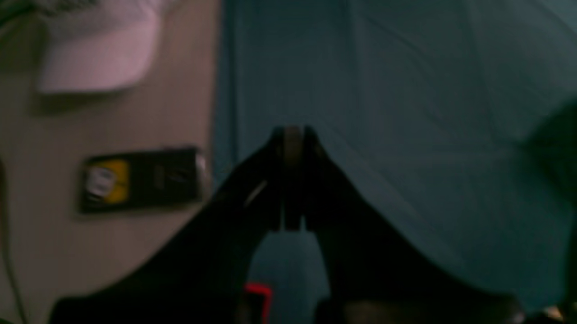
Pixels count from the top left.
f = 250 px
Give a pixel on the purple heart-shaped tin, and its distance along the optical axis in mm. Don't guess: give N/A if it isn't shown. N/A
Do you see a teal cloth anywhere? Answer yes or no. yes
